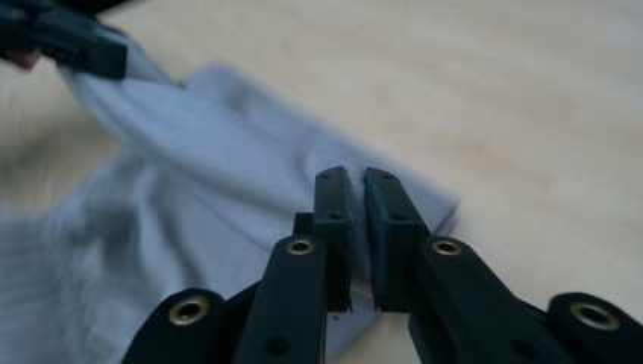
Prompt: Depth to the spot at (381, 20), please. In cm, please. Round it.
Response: Its depth is about 33 centimeters.

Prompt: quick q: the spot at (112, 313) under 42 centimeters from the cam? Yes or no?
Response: Yes.

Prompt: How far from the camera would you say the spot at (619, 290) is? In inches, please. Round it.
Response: That's 6 inches.

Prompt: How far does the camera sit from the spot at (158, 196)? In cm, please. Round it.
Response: Its depth is about 22 centimeters.

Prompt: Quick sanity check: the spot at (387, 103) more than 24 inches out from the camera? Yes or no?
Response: No.

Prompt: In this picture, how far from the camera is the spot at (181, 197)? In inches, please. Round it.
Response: It's about 8 inches away.

